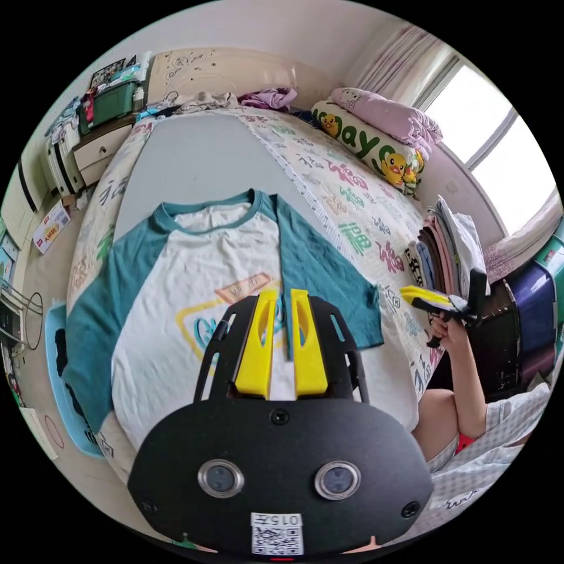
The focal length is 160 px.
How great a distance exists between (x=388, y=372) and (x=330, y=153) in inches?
41.93

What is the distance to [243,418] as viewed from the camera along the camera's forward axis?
44mm

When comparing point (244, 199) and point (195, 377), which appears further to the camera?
point (244, 199)

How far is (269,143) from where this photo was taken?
573 mm

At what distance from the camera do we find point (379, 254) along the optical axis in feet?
1.495

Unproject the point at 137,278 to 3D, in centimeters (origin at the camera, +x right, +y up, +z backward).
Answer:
(-24.6, 1.4, -20.9)

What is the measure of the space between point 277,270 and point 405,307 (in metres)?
0.398

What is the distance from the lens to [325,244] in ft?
1.203

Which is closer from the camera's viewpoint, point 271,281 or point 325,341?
point 325,341

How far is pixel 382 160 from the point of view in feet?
2.555

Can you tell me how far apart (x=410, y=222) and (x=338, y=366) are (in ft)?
3.292

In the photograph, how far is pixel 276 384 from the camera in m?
0.217

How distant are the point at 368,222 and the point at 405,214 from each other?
47.5 centimetres

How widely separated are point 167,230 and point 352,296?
1.291 ft

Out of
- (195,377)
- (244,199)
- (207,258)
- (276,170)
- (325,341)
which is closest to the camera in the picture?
(325,341)

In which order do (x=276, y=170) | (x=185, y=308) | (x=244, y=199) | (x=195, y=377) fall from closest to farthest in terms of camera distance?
(x=195, y=377), (x=185, y=308), (x=244, y=199), (x=276, y=170)

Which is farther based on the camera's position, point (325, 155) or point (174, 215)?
point (325, 155)

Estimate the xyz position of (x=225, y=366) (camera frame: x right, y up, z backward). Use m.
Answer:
(-0.027, -0.036, -0.067)

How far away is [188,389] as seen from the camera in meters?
0.178

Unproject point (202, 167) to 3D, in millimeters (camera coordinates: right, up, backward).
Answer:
(-237, 344, -366)

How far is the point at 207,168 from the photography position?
369 millimetres

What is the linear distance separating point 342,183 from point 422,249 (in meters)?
0.407

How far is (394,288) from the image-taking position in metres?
0.420
